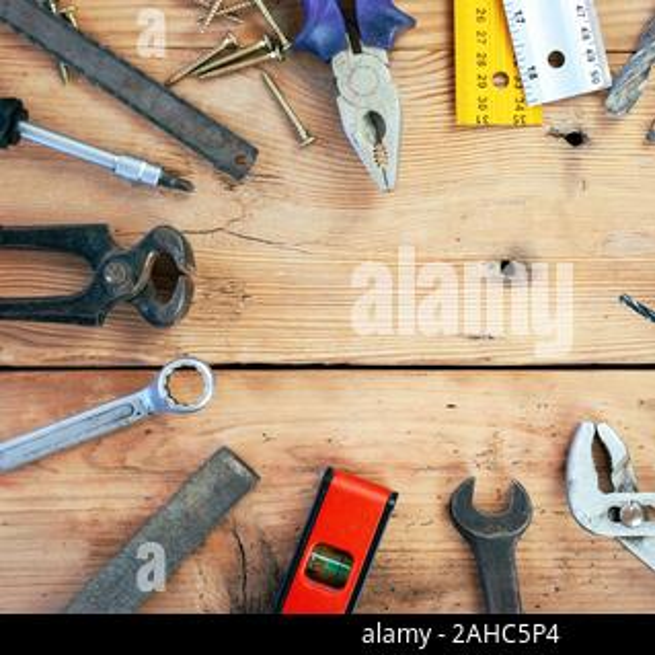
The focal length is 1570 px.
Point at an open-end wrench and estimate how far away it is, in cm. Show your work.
Pixel: (493, 543)
Edges: (473, 479), (508, 612)
Span in pixels = sqrt((508 - 473)^2 + (612 - 479)^2) = 138 px
Real span: about 5.9 cm
Distance from the camera = focal length * real span / span in pixels = 1570 * 5.9 / 138 = 67.1 cm
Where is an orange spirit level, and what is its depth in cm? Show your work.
Pixel: (337, 547)
Edges: (304, 612), (366, 481)
Span in pixels = sqrt((366 - 304)^2 + (612 - 481)^2) = 145 px
Real span: about 6.1 cm
Distance from the camera = focal length * real span / span in pixels = 1570 * 6.1 / 145 = 66.0 cm
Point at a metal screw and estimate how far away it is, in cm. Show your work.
Pixel: (243, 64)
Edges: (198, 76), (282, 52)
Span in pixels = sqrt((282 - 198)^2 + (76 - 52)^2) = 87 px
Real span: about 3.7 cm
Distance from the camera = focal length * real span / span in pixels = 1570 * 3.7 / 87 = 66.8 cm
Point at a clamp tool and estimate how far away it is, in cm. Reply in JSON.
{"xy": [649, 532], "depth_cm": 66.8}
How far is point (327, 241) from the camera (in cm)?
67.2
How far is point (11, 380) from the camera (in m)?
0.671
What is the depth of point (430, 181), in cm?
67.1
